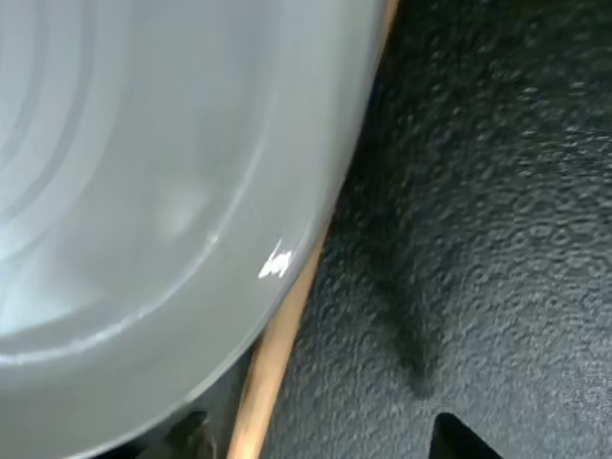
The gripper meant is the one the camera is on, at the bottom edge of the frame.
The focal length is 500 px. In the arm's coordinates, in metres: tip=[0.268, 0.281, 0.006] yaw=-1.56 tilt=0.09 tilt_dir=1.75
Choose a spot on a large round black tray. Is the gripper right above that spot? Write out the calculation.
Large round black tray: at (563, 211)
Spot straight below the gripper: (319, 384)
Error right in the picture ≈ 0.042 m
Error up in the picture ≈ 0.043 m
Picture right, in the arm's axes = (cos(yaw), sin(yaw)) = (cos(-1.56), sin(-1.56)) = (0.011, -1.000)
Picture up, in the arm's axes = (-sin(yaw), cos(yaw)) = (1.000, 0.011)
Move = error right × picture right + error up × picture up = 0.042 × (0.011, -1.000) + 0.043 × (1.000, 0.011) = (0.043, -0.042) m
New position = tip + move = (0.268, 0.281) + (0.043, -0.042) = (0.311, 0.239) m
Length of the move = √(0.043² + (-0.042)²) = 0.060 m
Lined up (within 0.02 m)? 0.060 ≥ 0.02, so no
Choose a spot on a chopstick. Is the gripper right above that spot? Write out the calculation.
Chopstick: at (286, 333)
Spot straight below the gripper: (319, 384)
Error right in the picture ≈ -0.007 m
Error up in the picture ≈ 0.015 m
Picture right, in the arm's axes = (cos(yaw), sin(yaw)) = (cos(-1.56), sin(-1.56)) = (0.011, -1.000)
Picture up, in the arm's axes = (-sin(yaw), cos(yaw)) = (1.000, 0.011)
Move = error right × picture right + error up × picture up = -0.007 × (0.011, -1.000) + 0.015 × (1.000, 0.011) = (0.015, 0.007) m
New position = tip + move = (0.268, 0.281) + (0.015, 0.007) = (0.283, 0.288) m
Length of the move = √(0.015² + 0.007²) = 0.017 m
Lined up (within 0.02 m)? 0.017 < 0.02, so yes
